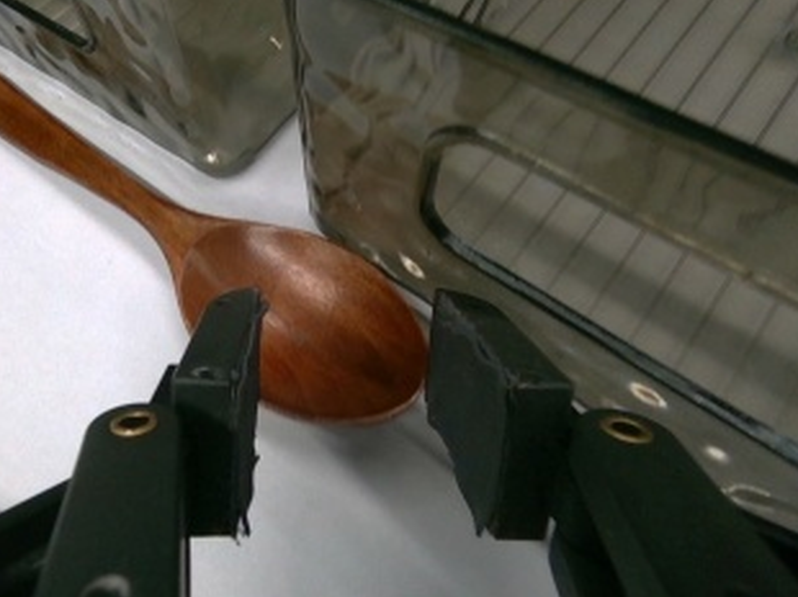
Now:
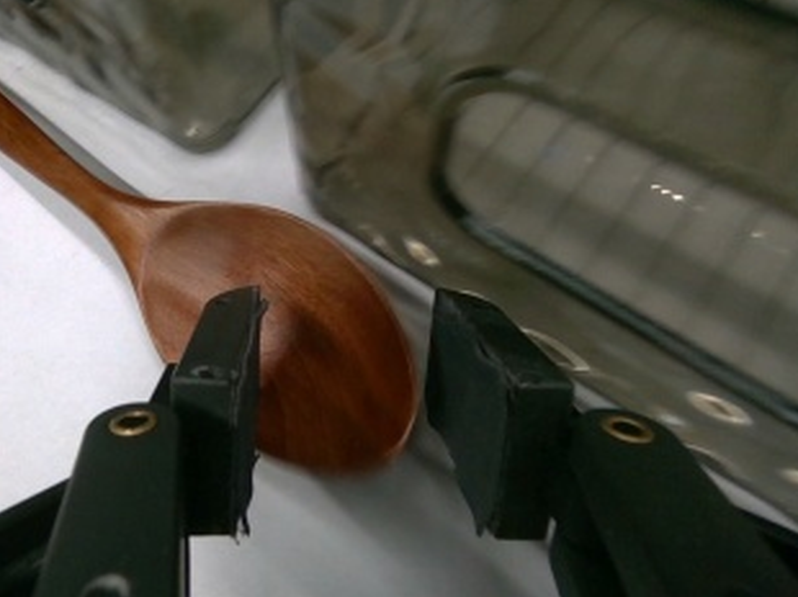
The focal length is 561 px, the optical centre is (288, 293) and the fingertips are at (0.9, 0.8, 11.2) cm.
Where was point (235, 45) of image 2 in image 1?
[255, 86]
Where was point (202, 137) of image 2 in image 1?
[224, 164]
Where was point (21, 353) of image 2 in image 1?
[64, 347]
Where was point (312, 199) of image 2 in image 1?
[320, 219]
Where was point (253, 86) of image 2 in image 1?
[269, 120]
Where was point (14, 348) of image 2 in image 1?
[56, 343]
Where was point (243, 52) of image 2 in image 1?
[261, 92]
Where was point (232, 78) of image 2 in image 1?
[252, 114]
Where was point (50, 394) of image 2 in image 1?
[88, 383]
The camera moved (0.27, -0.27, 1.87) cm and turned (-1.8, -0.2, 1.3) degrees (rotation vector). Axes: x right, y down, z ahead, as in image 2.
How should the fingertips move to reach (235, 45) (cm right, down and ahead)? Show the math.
In image 1: (255, 86)
Lens distortion: small
Corrected for the turn = (255, 86) rotated by (1.8, 0.2, -1.3) degrees = (252, 67)
Parallax in y = 67 - 45 = 22 px
Pixels from centre = 67 - 293 = -226 px
Depth = (focal length × move down - pixels from centre × move ahead) / parallax = (561 × (-0.27) - (-226) × 1.87) / 22 = (-151.47 - (-422.62)) / 22 = 271.15 / 22 = 12.3 cm
Right of the camera = (x - centre x) × depth / focal length = (235 - 288) × 12.3 / 561 = -1.2 cm
Down from the camera = (y - centre y) × depth / focal length = (45 - 293) × 12.3 / 561 = -5.4 cm
From the fingertips = (right, down, depth) - fingertips = (-1.2, -5.4, 12.3) - (0.9, 0.8, 11.2) = (-2.1, -6.2, 1.1) cm
Between the fingers? no
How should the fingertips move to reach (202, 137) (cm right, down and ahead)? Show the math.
In image 1: (224, 164)
Lens distortion: small
Corrected for the turn = (224, 164) rotated by (1.8, 0.2, -1.3) degrees = (222, 147)
Parallax in x = 222 - 202 = 20 px
Pixels from centre = 222 - 288 = -66 px
Depth = (focal length × move right - pixels from centre × move ahead) / parallax = (561 × 0.27 - (-66) × 1.87) / 20 = (151.47 - (-123.42)) / 20 = 274.89 / 20 = 13.7 cm
Right of the camera = (x - centre x) × depth / focal length = (202 - 288) × 13.7 / 561 = -2.1 cm
Down from the camera = (y - centre y) × depth / focal length = (137 - 293) × 13.7 / 561 = -3.8 cm
From the fingertips = (right, down, depth) - fingertips = (-2.1, -3.8, 13.7) - (0.9, 0.8, 11.2) = (-3.0, -4.6, 2.5) cm
Between the fingers? no
